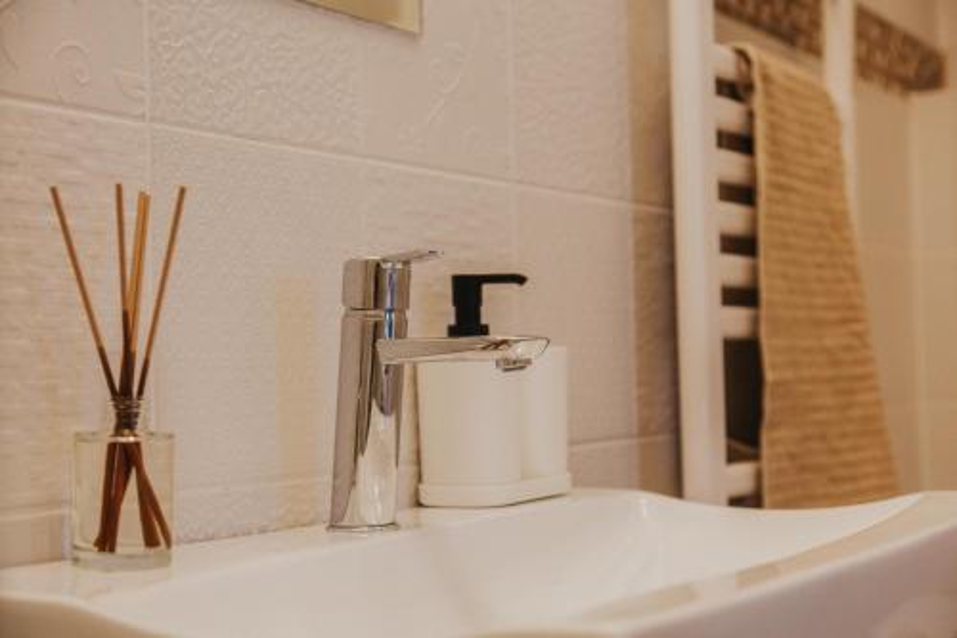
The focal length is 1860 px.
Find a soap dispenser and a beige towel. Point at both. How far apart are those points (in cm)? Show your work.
Soap dispenser: at (490, 418), depth ≈ 126.7 cm
Beige towel: at (812, 303), depth ≈ 163.5 cm
Offset in the image plane ≈ 29.7 cm
Depth offset = 163.5 − 126.7 = 36.8 cm
Distance = √(offset in the image plane² + depth offset²) = √(29.7² + 36.8²) = 47.3 cm
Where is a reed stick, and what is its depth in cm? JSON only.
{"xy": [131, 311], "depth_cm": 105.6}
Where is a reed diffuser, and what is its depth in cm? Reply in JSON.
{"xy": [127, 418], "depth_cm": 103.7}
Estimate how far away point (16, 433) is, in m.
1.044
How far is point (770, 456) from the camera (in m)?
1.551
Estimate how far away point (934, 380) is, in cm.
218.1
